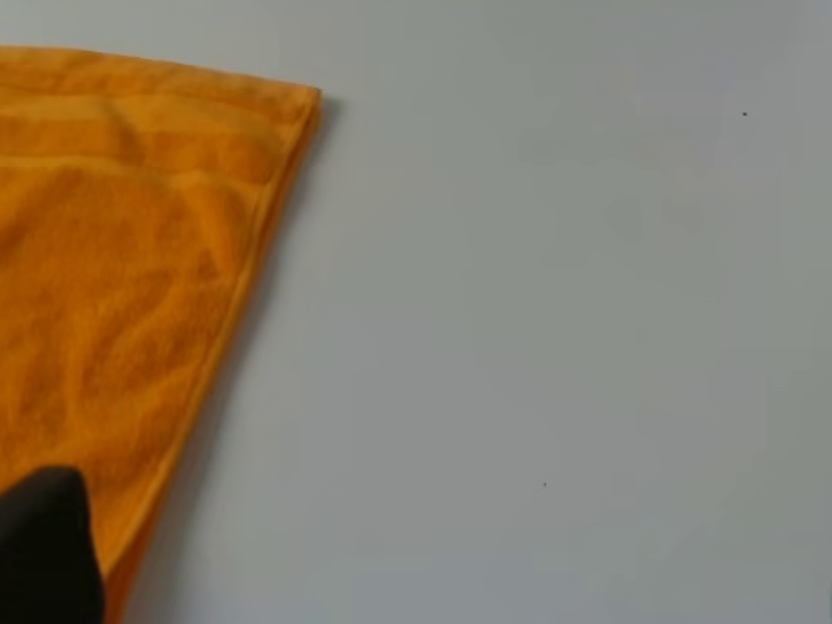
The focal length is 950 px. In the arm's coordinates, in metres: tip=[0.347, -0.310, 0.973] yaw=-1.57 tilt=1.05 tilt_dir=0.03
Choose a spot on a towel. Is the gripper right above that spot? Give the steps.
Towel: pixel (69, 308)
Going straight down, the gripper lands: below the image
Offset right in the image ~ -0.189 m
Offset up in the image ~ 0.208 m
Image right, in the arm's axes = (cos(yaw), sin(yaw)) = (cos(-1.57), sin(-1.57)) = (0.001, -1.000)
Image up, in the arm's axes = (-sin(yaw), cos(yaw)) = (1.000, 0.001)
Move = offset right * image right + offset up * image up = -0.189 * (0.001, -1.000) + 0.208 * (1.000, 0.001) = (0.208, 0.189) m
Goal = tip + move = (0.347, -0.310) + (0.208, 0.189) = (0.555, -0.121) m
Distance to move = sqrt(0.208**2 + 0.189**2) = 0.281 m
Lined up (within 0.02 m)? 0.281 >= 0.02, so no
